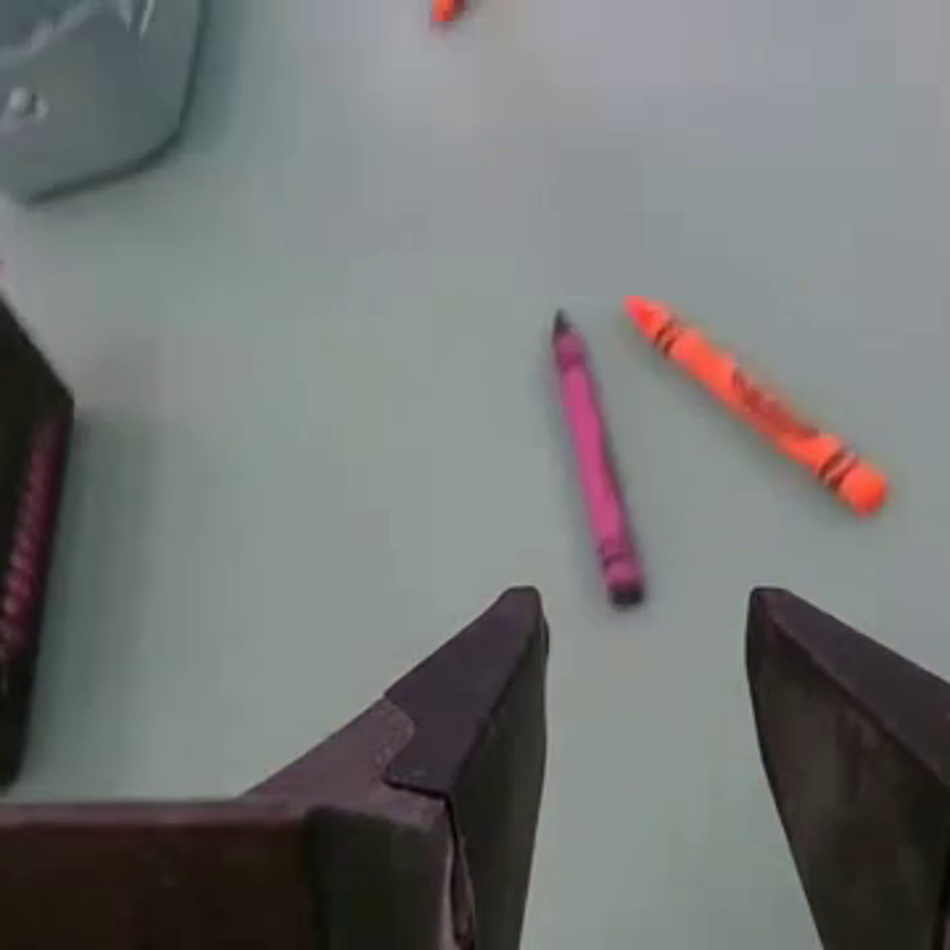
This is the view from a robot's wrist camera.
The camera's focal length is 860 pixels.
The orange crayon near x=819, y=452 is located 118 mm from the end effector's fingertips.
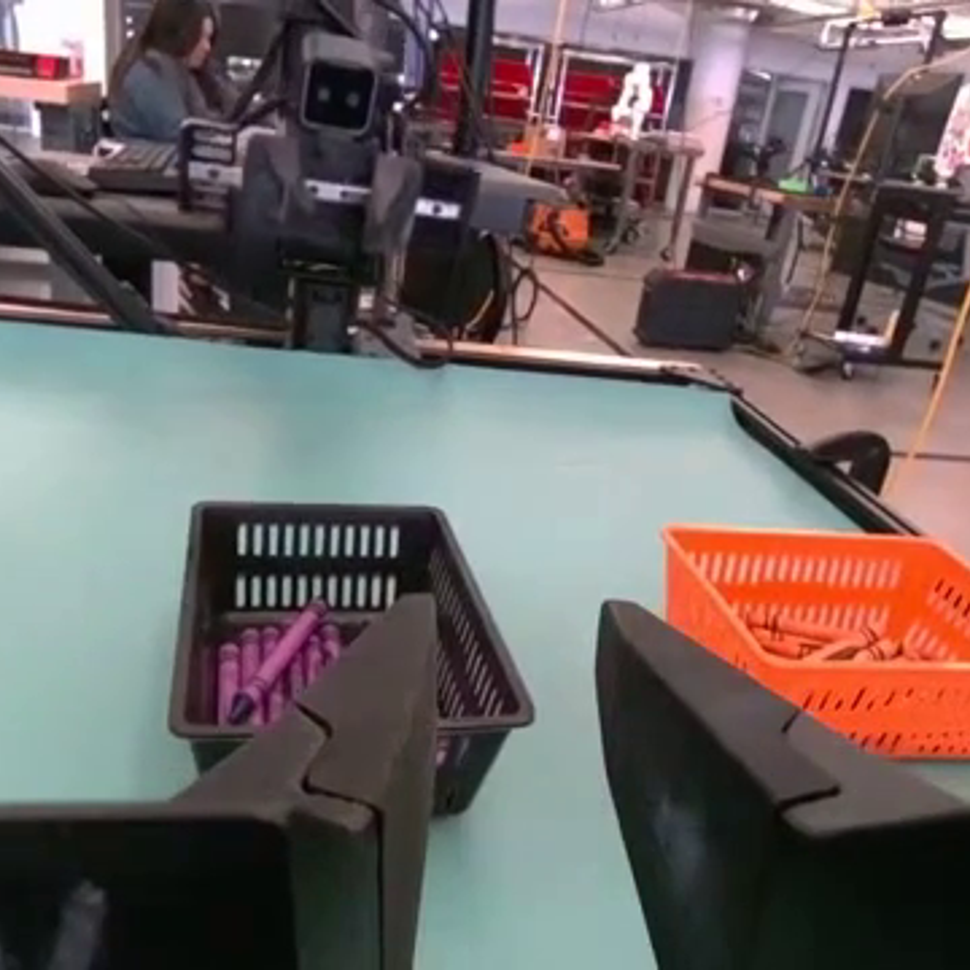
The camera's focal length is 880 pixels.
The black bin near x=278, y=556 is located 287 mm from the end effector's fingertips.
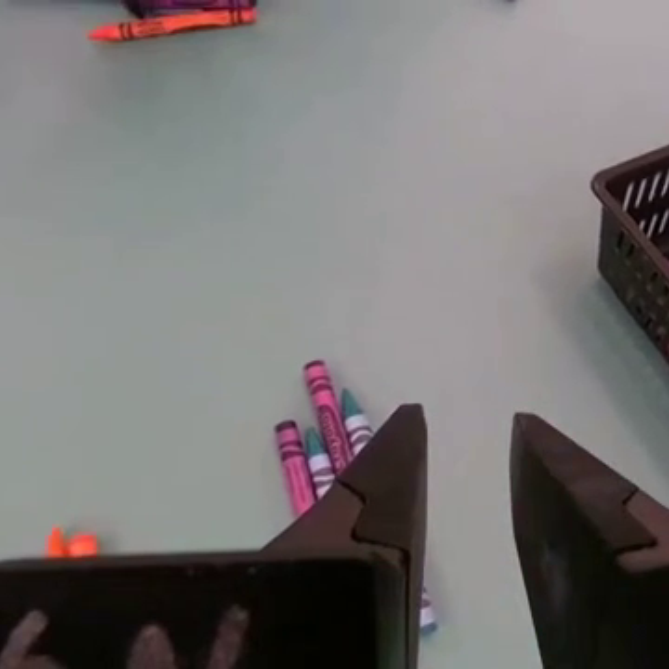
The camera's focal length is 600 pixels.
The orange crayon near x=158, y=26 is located 331 mm from the end effector's fingertips.
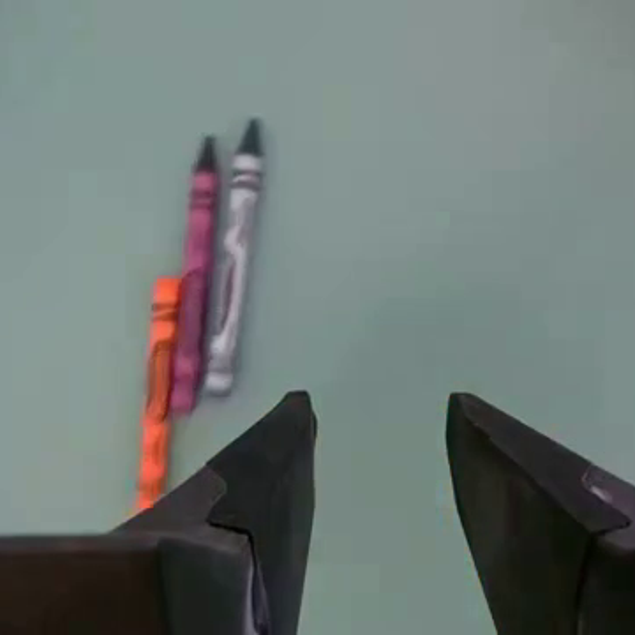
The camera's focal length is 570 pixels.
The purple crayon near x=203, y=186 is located 114 mm from the end effector's fingertips.
